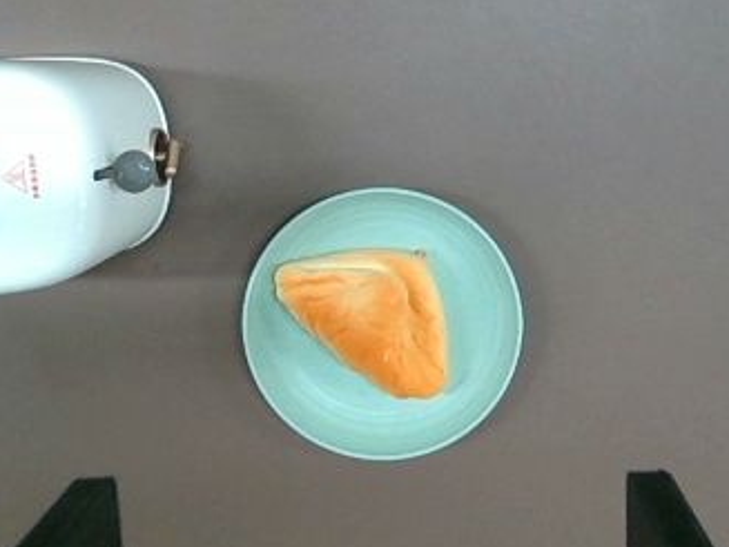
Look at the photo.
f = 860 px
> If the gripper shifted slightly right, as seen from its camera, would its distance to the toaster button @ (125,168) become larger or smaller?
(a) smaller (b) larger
b
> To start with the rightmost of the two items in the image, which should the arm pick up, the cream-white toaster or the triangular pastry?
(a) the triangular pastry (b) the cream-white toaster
a
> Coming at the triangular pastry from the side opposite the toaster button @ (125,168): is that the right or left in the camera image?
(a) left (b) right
b
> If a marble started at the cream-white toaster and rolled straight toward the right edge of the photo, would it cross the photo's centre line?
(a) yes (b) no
a
